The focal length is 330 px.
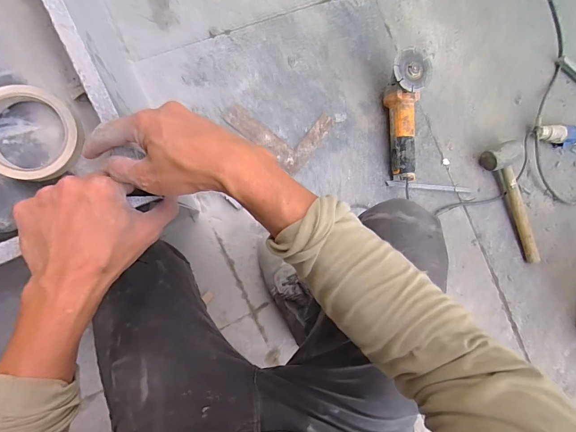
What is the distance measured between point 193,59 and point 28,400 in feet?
2.290

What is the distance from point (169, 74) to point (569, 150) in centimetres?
111.3

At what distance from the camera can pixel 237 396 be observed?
408 mm

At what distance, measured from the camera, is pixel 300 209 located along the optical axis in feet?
0.864

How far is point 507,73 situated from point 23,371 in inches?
46.23

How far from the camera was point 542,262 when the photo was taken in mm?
908

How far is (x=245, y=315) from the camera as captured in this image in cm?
75.6

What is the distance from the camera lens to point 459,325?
0.802 ft

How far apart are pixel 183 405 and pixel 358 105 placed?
720 mm

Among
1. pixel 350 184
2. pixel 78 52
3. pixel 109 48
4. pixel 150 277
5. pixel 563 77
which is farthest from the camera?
pixel 563 77

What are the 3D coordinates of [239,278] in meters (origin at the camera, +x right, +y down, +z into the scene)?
(-0.107, 0.141, 0.759)

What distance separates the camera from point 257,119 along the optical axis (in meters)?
0.779

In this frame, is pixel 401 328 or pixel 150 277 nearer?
pixel 401 328

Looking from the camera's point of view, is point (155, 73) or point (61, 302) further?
point (155, 73)

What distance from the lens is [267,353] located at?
760mm

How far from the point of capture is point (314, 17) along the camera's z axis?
0.814 m

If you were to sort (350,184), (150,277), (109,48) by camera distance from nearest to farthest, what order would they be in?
(150,277) → (109,48) → (350,184)

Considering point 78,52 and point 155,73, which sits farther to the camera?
point 155,73

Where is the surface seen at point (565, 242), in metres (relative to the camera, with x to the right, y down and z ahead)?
(0.824, 0.077, 0.936)

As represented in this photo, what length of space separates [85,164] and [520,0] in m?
1.202

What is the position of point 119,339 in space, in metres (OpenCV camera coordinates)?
(-0.227, 0.168, 0.469)

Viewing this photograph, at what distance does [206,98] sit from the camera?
761 mm

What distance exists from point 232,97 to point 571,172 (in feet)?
3.315
